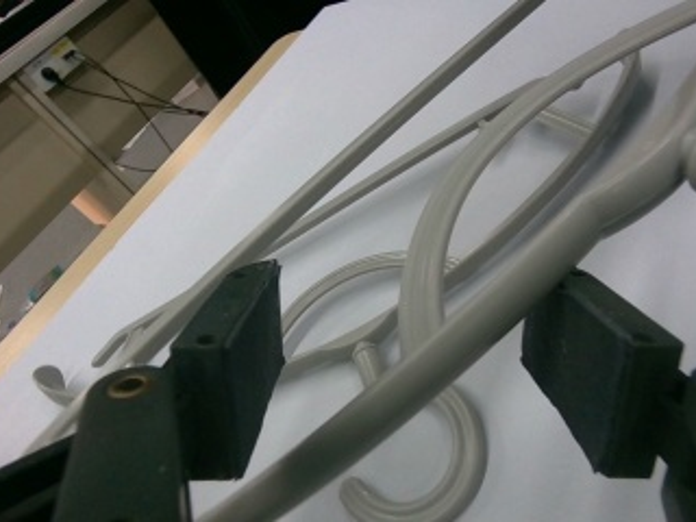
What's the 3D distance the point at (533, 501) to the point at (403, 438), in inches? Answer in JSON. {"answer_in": 2.2}
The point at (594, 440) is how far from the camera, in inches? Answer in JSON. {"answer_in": 2.9}
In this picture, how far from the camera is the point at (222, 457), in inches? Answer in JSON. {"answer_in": 2.9}
